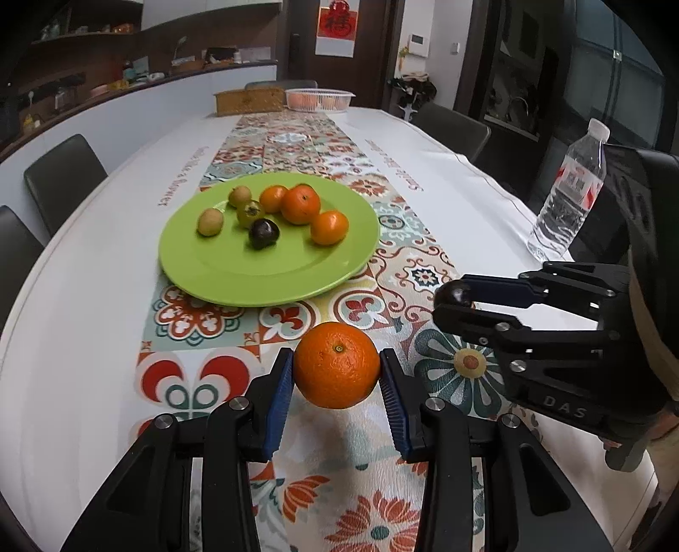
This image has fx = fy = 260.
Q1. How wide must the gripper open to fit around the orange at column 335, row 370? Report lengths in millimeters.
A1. I'd put it at 35 millimeters.

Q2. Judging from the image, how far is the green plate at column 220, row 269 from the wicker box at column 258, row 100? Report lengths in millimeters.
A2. I'd say 860 millimeters.

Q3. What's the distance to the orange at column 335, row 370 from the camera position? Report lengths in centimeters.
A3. Maybe 9.4 centimeters.

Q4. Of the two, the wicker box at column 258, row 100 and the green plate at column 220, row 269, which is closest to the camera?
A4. That would be the green plate.

